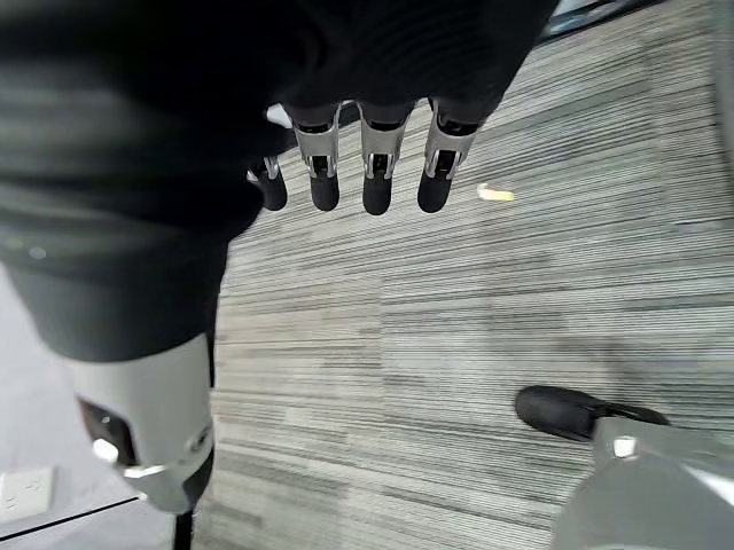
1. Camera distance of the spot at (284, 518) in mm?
858 millimetres.
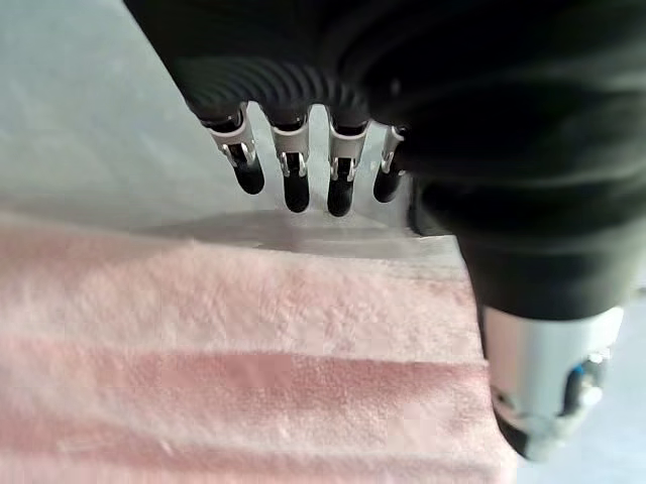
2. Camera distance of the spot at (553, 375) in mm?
79 millimetres.
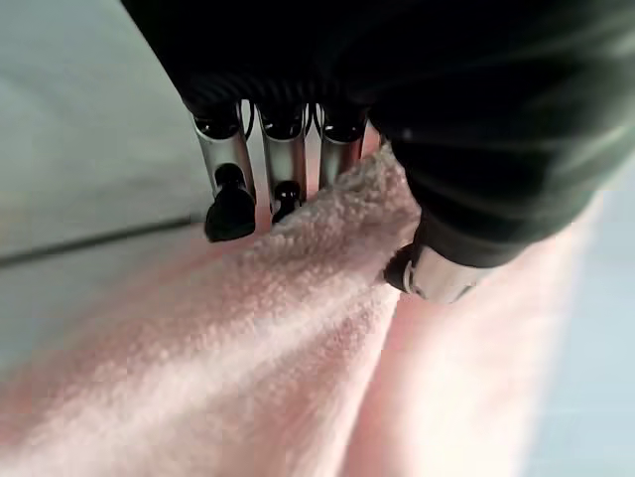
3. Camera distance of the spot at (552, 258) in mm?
240 millimetres.
